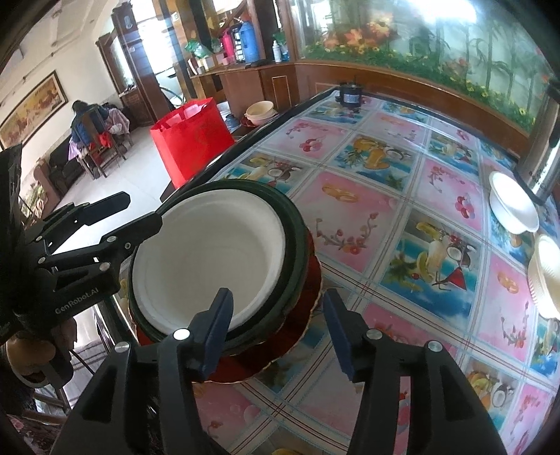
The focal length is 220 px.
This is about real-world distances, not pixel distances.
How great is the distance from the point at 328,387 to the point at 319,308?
81 millimetres

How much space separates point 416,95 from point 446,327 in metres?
1.205

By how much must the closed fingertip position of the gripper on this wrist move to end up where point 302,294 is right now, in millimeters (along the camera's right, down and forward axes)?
(18, 7, 31)

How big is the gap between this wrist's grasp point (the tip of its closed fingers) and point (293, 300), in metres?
0.013

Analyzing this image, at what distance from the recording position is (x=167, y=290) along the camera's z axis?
185 millimetres

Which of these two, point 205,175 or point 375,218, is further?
point 205,175

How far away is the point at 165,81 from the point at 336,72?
3.508m

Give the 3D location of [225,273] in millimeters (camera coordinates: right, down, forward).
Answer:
(-52, 36, 207)

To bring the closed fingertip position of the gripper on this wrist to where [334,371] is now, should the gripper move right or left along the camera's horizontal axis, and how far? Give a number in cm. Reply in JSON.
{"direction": "right", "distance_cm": 5.0}

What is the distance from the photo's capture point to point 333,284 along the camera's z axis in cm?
21.5

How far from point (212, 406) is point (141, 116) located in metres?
4.357

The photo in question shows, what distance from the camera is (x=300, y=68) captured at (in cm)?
107.7

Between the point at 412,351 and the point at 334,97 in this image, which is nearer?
the point at 412,351

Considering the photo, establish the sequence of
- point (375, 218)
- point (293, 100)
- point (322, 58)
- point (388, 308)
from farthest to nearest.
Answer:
1. point (293, 100)
2. point (322, 58)
3. point (375, 218)
4. point (388, 308)

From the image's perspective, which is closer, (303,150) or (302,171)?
(302,171)

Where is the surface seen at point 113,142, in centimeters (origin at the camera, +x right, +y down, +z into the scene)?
(-221.1, -126.7, 207.5)

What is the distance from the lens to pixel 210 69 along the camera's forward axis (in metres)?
1.347

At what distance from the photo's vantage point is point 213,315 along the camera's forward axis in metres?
0.087

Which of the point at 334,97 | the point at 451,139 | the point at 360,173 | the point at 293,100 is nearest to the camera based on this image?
the point at 360,173

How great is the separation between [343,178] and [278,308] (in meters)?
0.234

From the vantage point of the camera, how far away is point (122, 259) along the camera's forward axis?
0.113m

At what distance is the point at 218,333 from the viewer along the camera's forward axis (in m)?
0.084

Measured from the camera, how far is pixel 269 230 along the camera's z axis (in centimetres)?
18.0

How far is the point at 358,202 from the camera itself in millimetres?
273

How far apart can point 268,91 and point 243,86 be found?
0.198 m

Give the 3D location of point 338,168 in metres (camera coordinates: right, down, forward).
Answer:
(0.094, -0.106, 0.315)

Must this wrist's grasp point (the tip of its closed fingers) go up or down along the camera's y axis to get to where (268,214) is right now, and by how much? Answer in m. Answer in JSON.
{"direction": "up", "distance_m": 0.056}
